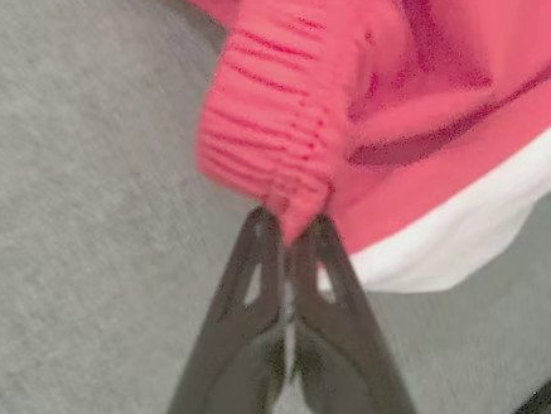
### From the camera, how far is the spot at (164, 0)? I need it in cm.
It's about 16.7 cm away.

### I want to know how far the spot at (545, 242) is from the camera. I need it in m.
It's about 0.231 m away.

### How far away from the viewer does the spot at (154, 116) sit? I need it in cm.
16.4 cm or so.

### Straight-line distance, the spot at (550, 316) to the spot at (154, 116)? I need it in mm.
I get 169 mm.

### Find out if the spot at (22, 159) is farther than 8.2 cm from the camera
Yes

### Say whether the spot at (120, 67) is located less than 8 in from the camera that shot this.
Yes

